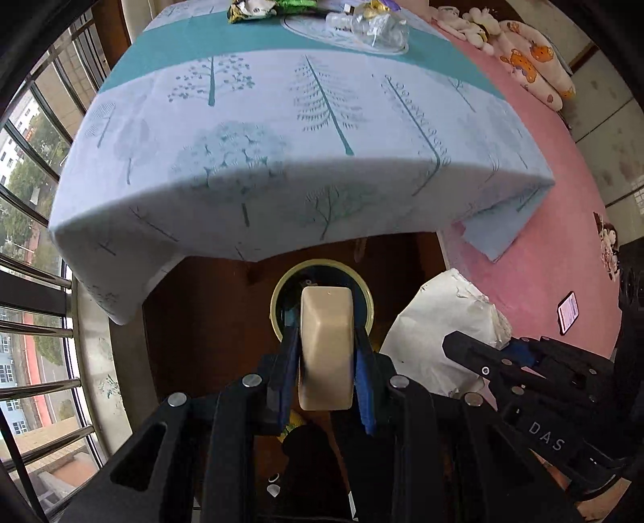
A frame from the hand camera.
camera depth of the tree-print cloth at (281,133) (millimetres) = 163
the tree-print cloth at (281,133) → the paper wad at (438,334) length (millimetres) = 181
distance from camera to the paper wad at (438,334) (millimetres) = 148
